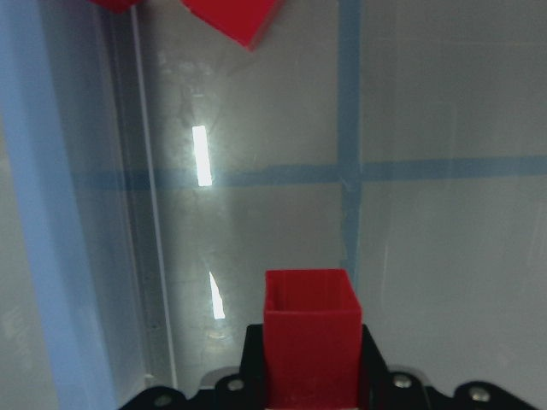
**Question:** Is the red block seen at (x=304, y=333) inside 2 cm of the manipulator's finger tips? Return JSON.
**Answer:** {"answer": false}

